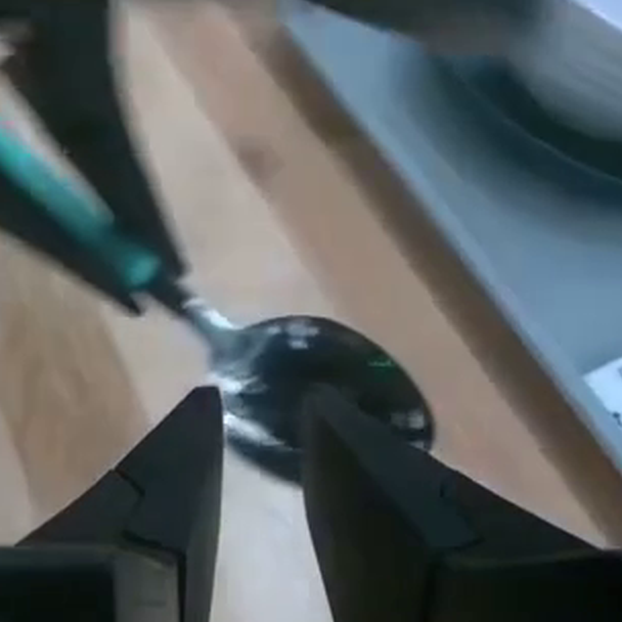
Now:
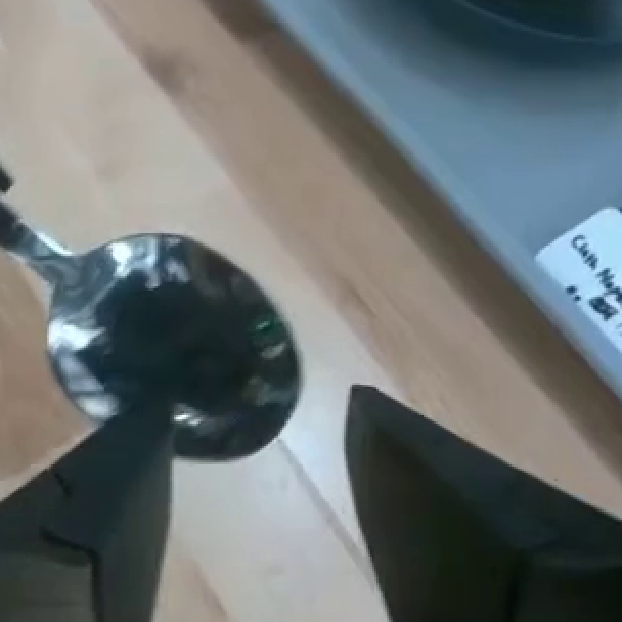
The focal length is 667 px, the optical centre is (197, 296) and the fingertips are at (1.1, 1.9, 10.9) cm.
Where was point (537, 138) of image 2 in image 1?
[590, 267]
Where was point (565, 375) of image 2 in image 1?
[604, 495]
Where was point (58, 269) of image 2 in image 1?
[218, 340]
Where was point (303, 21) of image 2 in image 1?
[389, 136]
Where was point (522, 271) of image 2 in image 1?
[572, 389]
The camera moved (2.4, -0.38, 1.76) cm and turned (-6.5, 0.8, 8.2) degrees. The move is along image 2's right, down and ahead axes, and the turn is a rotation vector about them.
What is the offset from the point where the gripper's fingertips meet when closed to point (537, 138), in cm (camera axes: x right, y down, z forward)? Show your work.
In image 1: (590, 267)
Lens distortion: small
Corrected for the turn = (590, 267) rotated by (6.5, -0.8, -8.2) degrees = (570, 135)
Parallax in x = 570 − 537 = 33 px
Pixels from centre = 570 − 197 = 373 px
Depth = (focal length × move right − pixels from centre × move ahead) ÷ parallax = (667 × 2.4 − 373 × 1.76) ÷ 33 = (1600.8 − 656.48) ÷ 33 = 944.32 ÷ 33 = 28.6 cm
Right of the camera = (x − centre x) × depth ÷ focal length = (537 − 197) × 28.6 ÷ 667 = 14.6 cm
Down from the camera = (y − centre y) × depth ÷ focal length = (138 − 296) × 28.6 ÷ 667 = -6.8 cm
Offset = (right, down, depth) − fingertips = (14.6, -6.8, 28.6) − (1.1, 1.9, 10.9) = (13.5, -8.7, 17.7) cm
Would closing now pinch that exact spot? no
